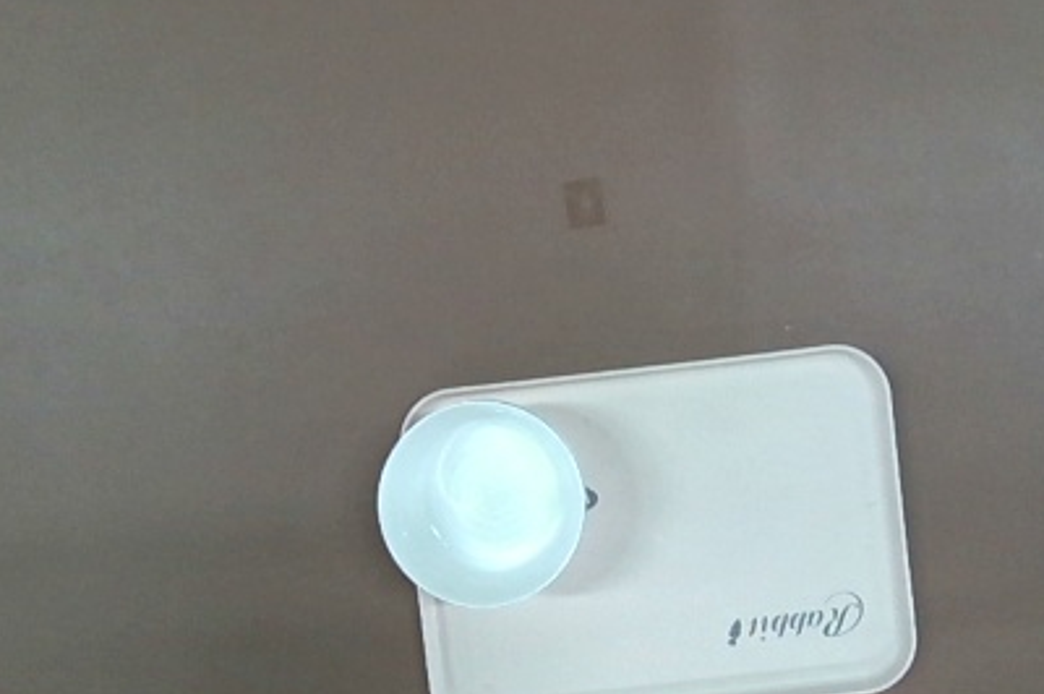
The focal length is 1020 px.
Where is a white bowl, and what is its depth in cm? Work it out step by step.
Location: (478, 489)
Opposite edges: (379, 504), (585, 504)
Size in the image = 585 - 379 = 206 px
Physical size ≈ 11.9 cm
Distance = focal length × physical size / size in the image = 1020 × 11.9 / 206 = 58.9 cm
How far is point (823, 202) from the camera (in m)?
0.632
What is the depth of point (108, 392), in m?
0.635
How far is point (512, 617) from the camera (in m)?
0.636
